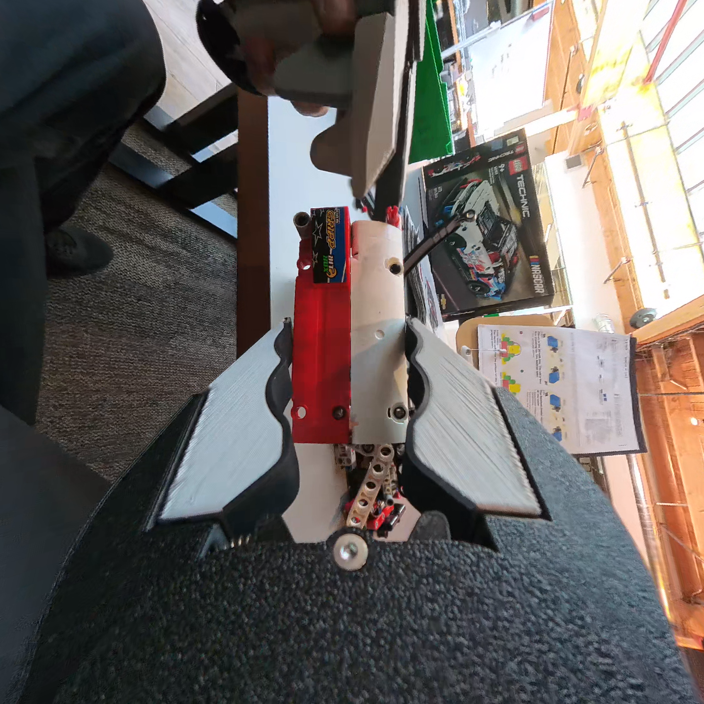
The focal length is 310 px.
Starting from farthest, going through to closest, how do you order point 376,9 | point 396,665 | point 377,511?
point 377,511, point 376,9, point 396,665

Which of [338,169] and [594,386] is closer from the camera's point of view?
[338,169]

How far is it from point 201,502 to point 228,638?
26 millimetres

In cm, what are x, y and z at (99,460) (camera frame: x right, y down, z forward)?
(-55.5, 23.9, 68.5)

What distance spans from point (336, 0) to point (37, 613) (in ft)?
1.042

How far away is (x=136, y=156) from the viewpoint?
818mm

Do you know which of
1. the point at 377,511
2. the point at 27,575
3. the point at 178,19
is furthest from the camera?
the point at 178,19

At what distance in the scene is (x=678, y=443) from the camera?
462.0 centimetres

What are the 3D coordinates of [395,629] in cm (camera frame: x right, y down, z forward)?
(0.6, 3.9, 4.3)

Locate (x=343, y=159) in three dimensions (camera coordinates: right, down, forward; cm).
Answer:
(-0.5, -11.3, 18.3)

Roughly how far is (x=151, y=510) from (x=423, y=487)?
0.056m

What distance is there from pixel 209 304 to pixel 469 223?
2.642ft

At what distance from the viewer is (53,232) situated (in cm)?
58.1

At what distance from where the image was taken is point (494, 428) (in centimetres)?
8.0

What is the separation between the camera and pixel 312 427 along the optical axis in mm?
126

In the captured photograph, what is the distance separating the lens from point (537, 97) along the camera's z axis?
2.947 m

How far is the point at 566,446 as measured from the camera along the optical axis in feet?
2.233

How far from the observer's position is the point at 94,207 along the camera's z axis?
738 mm

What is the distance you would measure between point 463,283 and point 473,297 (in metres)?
0.048

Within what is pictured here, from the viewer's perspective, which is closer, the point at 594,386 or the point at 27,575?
the point at 27,575

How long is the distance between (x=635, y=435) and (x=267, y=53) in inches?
39.74

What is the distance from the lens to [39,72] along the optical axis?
0.237 metres

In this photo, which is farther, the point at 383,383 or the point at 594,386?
the point at 594,386
